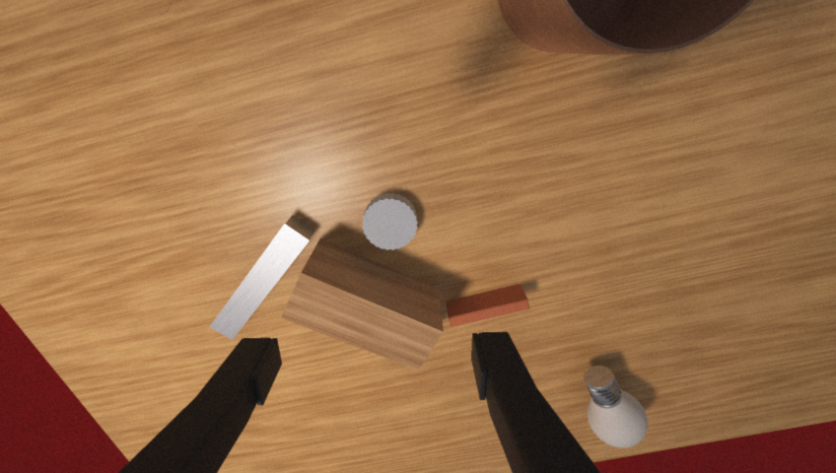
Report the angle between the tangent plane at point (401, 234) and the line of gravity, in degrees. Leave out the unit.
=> 90
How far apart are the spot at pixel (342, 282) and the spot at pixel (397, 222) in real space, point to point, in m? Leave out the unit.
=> 0.060
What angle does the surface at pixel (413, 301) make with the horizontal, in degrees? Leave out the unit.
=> 90
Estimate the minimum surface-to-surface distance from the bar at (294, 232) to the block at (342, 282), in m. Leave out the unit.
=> 0.007
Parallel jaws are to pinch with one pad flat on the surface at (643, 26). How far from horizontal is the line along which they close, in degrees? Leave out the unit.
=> 3
